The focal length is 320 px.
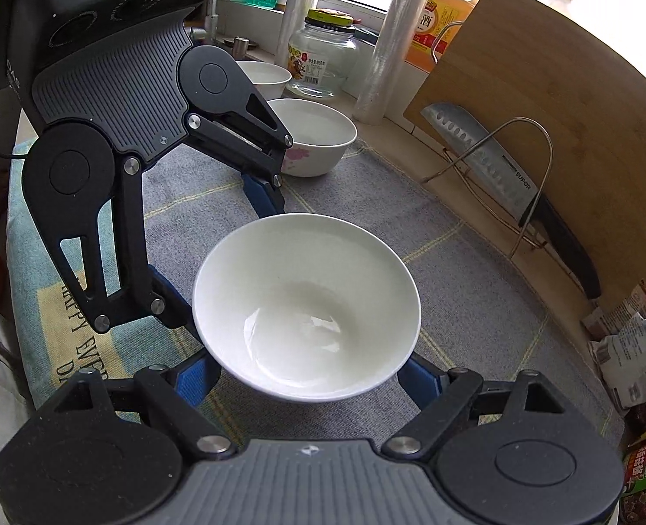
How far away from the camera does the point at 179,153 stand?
313 mm

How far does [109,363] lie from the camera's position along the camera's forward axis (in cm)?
16.9

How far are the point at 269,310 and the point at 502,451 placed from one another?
13.6cm

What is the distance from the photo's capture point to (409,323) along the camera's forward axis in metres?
0.14

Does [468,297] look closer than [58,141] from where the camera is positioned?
No

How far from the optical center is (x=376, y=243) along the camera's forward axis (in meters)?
0.17

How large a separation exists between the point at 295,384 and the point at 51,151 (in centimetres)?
14.7

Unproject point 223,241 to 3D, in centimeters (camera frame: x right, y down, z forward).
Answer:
(-4.7, -1.0, 14.8)

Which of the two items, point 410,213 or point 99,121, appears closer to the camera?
point 99,121

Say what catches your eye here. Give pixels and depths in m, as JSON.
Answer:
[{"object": "cutting board", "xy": [559, 109], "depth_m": 0.257}]

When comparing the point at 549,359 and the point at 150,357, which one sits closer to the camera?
the point at 150,357

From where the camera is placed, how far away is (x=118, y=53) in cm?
9.6

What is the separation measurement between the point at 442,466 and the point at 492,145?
357 mm

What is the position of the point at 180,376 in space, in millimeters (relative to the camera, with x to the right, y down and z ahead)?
(-49, 39, 98)

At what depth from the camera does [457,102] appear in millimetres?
334

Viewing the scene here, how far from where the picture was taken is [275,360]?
0.493 ft

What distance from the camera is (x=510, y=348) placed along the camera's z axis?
0.841 ft

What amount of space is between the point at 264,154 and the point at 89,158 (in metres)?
0.10
